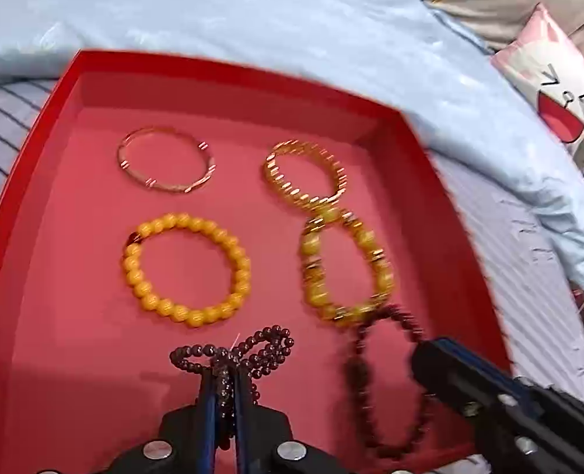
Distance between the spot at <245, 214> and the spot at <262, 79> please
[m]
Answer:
I'd say 0.102m.
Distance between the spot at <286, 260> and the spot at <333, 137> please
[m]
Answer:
I'd say 0.132m.
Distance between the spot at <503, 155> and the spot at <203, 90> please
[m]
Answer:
I'd say 0.363m.
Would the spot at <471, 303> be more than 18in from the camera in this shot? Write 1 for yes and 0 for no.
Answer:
0
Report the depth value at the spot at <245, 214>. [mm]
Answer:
The spot at <245, 214> sits about 208mm away.
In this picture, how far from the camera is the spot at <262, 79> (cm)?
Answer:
23.4cm from the camera.
